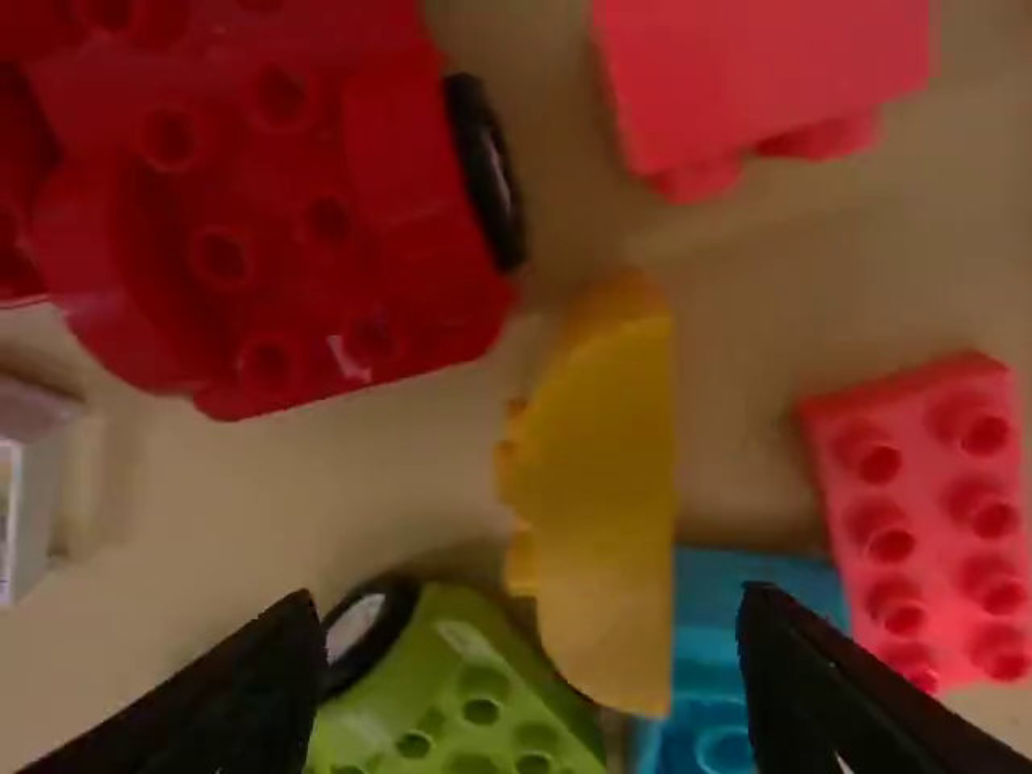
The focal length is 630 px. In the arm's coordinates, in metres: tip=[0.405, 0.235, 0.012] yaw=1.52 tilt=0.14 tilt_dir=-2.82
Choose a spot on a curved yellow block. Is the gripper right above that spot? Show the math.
Curved yellow block: at (605, 500)
Where the gripper would land: (533, 617)
Offset right in the image ≈ 0.010 m
Offset up in the image ≈ 0.021 m
Image right, in the arm's axes = (cos(yaw), sin(yaw)) = (cos(1.52), sin(1.52)) = (0.051, 0.999)
Image up, in the arm's axes = (-sin(yaw), cos(yaw)) = (-0.999, 0.051)
Move = offset right * image right + offset up * image up = 0.010 * (0.051, 0.999) + 0.021 * (-0.999, 0.051) = (-0.020, 0.011) m
New position = tip + move = (0.405, 0.235) + (-0.020, 0.011) = (0.385, 0.246) m
Distance to move = sqrt((-0.020)^2 + 0.011^2) = 0.023 m
Lined up (within 0.02 m)? 0.023 >= 0.02, so no
